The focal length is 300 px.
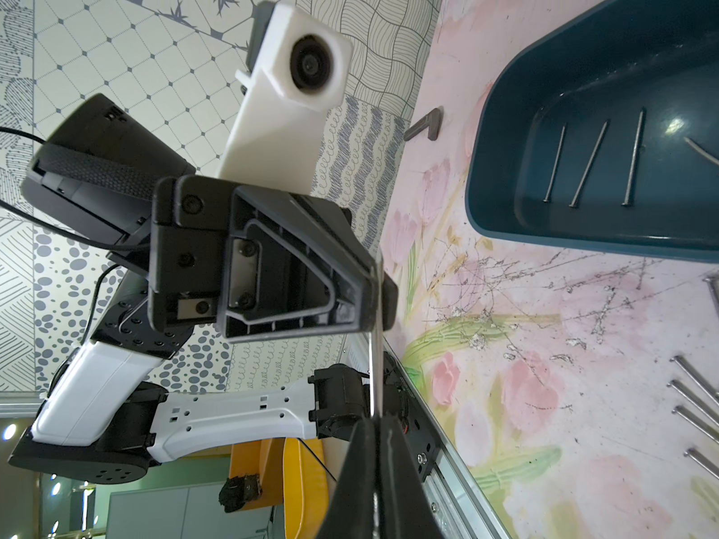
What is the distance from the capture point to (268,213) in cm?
12.1

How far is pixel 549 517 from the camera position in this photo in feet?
0.849

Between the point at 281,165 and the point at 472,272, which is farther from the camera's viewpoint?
the point at 472,272

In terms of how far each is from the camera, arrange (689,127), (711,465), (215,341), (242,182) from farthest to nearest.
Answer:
(215,341)
(689,127)
(711,465)
(242,182)

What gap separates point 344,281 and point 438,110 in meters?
0.490

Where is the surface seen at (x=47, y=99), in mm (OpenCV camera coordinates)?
(-476, -243, 481)

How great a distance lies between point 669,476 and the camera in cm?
19.0

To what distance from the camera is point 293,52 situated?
0.131 meters

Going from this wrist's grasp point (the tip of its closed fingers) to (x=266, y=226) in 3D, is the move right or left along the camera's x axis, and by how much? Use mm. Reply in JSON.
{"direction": "left", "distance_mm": 42}

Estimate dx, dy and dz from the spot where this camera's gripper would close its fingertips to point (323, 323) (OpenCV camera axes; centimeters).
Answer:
(-1.8, -3.1, 1.2)

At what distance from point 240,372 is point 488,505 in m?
0.592

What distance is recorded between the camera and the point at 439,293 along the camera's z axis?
1.460ft

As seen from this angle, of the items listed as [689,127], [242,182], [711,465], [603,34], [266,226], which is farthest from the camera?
[603,34]

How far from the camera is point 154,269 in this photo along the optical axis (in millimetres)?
133

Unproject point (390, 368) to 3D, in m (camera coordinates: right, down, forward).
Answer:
(0.055, 0.162, 0.529)

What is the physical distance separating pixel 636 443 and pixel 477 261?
21.7cm

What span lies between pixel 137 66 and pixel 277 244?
1.850ft

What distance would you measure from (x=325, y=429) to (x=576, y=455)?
0.284 meters

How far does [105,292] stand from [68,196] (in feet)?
1.724

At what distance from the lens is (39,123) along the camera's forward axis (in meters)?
0.489

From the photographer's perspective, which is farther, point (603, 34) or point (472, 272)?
point (472, 272)

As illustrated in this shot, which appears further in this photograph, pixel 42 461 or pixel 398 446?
pixel 42 461

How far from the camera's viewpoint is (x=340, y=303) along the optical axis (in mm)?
103

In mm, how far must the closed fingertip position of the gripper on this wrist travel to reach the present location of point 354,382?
365

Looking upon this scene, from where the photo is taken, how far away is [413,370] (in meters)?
0.481

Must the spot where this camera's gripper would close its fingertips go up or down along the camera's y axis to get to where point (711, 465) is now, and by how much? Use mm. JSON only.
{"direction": "down", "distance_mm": 62}

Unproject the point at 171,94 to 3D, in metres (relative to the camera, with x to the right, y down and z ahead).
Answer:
(-0.316, -0.276, 0.521)
